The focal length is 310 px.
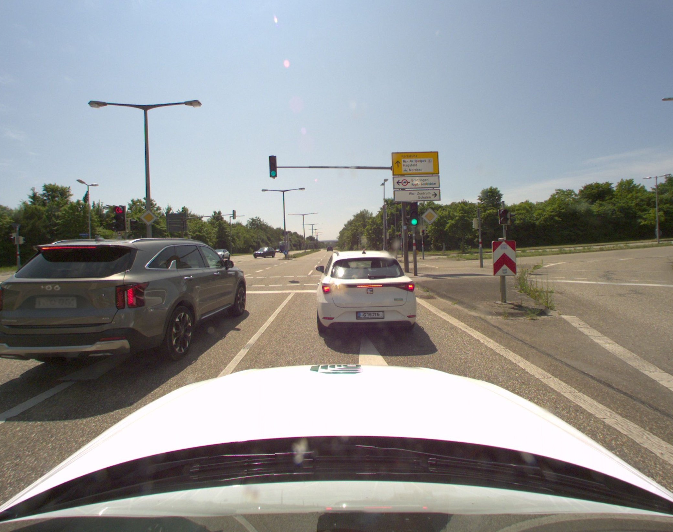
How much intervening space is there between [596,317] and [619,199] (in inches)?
2803

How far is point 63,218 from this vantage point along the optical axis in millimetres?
45405

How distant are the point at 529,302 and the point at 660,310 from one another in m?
2.50

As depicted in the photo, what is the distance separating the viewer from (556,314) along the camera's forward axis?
6.39 meters

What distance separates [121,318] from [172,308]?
2.32ft

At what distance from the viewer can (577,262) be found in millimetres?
20504

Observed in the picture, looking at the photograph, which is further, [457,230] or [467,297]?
[457,230]

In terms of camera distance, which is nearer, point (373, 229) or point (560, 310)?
point (560, 310)

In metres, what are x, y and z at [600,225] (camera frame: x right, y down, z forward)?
(47.37, -7.23, 56.75)

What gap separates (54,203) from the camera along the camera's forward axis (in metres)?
47.4

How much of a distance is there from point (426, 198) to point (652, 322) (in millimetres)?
12203

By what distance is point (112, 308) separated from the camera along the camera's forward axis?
3.52 meters

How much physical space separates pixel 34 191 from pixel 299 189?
45194 millimetres

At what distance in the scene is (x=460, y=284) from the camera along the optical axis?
10.6 m

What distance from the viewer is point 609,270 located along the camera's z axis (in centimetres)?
1511

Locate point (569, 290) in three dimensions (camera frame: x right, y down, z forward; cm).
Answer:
(692, 70, 949)

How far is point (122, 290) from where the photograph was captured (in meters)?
3.60

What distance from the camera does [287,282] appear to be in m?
13.7

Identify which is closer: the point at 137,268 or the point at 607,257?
the point at 137,268

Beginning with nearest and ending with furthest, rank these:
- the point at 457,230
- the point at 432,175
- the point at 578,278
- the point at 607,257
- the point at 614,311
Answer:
the point at 614,311 → the point at 578,278 → the point at 432,175 → the point at 607,257 → the point at 457,230

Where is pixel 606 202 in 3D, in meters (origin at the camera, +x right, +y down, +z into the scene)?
(48.84, -11.50, 56.97)

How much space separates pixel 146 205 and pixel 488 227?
213ft

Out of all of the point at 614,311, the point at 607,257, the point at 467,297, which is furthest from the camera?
the point at 607,257
